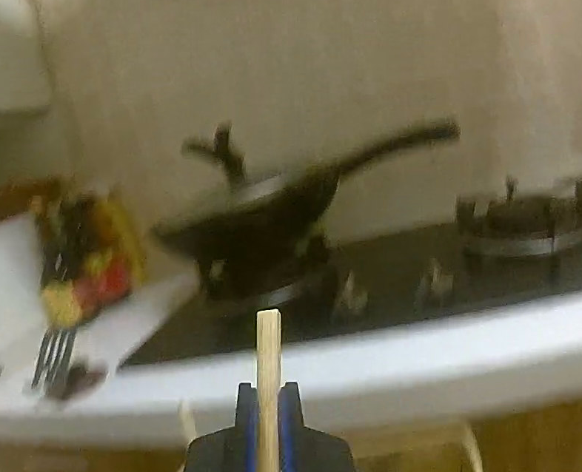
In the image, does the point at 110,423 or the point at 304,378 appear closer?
the point at 304,378

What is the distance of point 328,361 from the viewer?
431 mm

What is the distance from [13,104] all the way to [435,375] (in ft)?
3.314

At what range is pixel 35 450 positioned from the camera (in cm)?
52.6

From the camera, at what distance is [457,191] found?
0.884 meters

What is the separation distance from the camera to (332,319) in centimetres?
51.2

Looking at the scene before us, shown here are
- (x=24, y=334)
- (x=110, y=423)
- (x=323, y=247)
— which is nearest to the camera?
(x=110, y=423)

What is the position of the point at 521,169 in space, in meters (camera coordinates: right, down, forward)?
(0.468, -0.147, 0.841)

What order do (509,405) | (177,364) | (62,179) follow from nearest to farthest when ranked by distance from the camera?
(509,405) → (177,364) → (62,179)

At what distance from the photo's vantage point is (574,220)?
559 millimetres

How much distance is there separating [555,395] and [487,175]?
0.608 m

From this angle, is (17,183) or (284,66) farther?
(17,183)

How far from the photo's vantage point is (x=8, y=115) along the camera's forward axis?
2.918 ft

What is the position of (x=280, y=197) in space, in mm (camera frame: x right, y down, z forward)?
(-13, -49, 580)

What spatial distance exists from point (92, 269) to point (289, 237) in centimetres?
46.5

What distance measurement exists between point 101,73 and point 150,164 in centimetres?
26.5

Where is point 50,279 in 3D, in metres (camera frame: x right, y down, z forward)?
(-0.467, 0.075, 0.800)

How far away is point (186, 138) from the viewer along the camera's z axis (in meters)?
0.981

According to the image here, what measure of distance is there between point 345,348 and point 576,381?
0.229 meters

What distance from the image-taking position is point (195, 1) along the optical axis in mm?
896

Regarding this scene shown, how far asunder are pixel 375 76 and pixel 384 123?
0.098m

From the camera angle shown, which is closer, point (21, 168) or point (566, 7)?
point (566, 7)

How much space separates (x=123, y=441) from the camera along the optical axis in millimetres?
462
